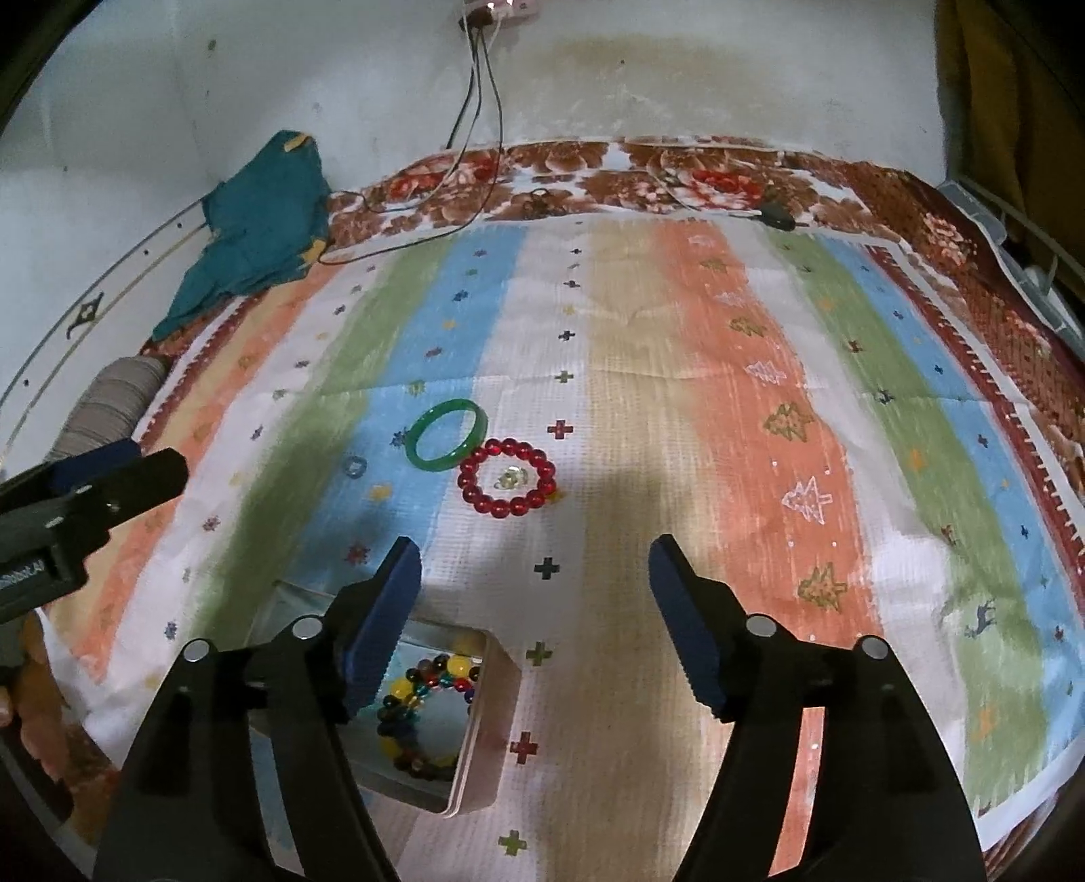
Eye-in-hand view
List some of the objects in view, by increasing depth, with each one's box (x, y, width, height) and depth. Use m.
1. multicolored bead bracelet: [377, 654, 104, 128], 0.198 m
2. red bead bracelet: [457, 438, 100, 82], 0.290 m
3. green bangle: [404, 398, 84, 74], 0.336 m
4. teal cloth: [152, 131, 178, 210], 0.693 m

